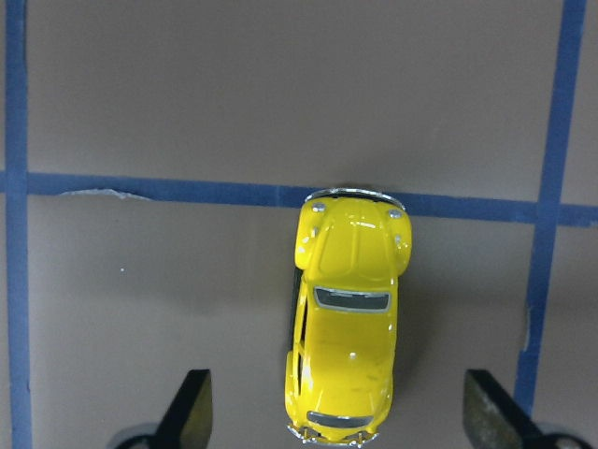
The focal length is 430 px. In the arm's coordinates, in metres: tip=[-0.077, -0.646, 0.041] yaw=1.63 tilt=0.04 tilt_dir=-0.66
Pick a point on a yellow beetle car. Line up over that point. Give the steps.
Yellow beetle car: at (347, 319)
Spot straight below the gripper: (333, 370)
Gap right in the image ≈ 0.005 m
Gap up in the image ≈ 0.020 m
Image right, in the arm's axes = (cos(yaw), sin(yaw)) = (cos(1.63), sin(1.63)) = (-0.059, 0.998)
Image up, in the arm's axes = (-sin(yaw), cos(yaw)) = (-0.998, -0.059)
Move = gap right * image right + gap up * image up = 0.005 * (-0.059, 0.998) + 0.020 * (-0.998, -0.059) = (-0.020, 0.004) m
New position = tip + move = (-0.077, -0.646) + (-0.020, 0.004) = (-0.097, -0.642) m
Length of the move = sqrt((-0.020)^2 + 0.004^2) = 0.02040 m
Already lined up (within 0.02 m)? 0.02040 >= 0.02, so no
